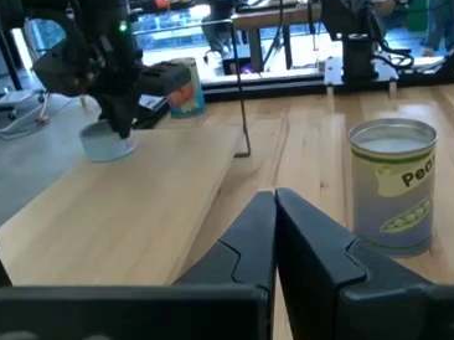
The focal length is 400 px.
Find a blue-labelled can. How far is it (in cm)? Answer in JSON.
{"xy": [395, 143], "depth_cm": 31.2}
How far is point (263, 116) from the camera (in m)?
0.679
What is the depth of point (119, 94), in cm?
44.2
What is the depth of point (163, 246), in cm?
32.3
